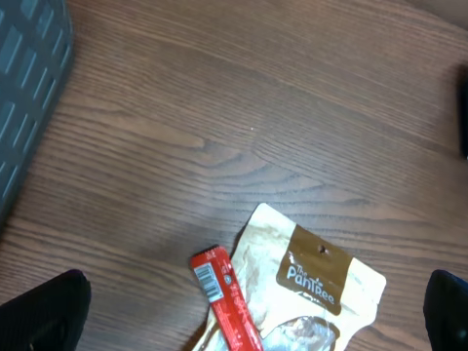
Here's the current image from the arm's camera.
How far must the end effector move forward until its tips are level with the tan PanTree pouch (centimeters)? Answer in JSON.
=> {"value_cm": 14.5}
how far left right up down to get on the tan PanTree pouch
Answer in centimeters. Answer in JSON. Positive means left and down.
=> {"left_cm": -5.6, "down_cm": 15.1}
